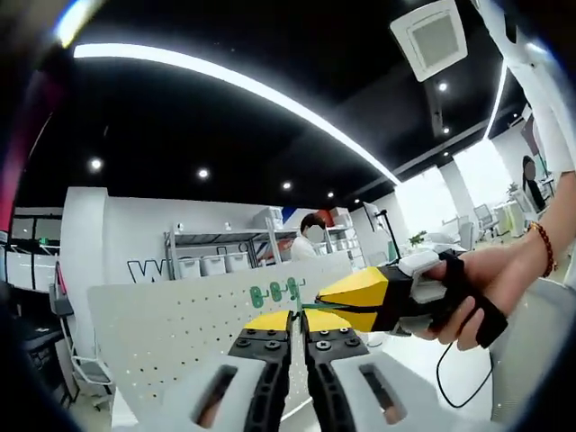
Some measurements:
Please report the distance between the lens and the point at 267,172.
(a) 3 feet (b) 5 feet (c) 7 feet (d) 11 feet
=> (d) 11 feet
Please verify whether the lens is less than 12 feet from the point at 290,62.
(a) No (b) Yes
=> (b) Yes
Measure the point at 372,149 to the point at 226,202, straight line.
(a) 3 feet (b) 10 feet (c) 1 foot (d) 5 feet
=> (b) 10 feet
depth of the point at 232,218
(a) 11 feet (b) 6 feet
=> (a) 11 feet
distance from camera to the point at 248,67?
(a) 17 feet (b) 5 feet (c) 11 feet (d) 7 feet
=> (b) 5 feet
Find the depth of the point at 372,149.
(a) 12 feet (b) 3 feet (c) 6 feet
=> (a) 12 feet
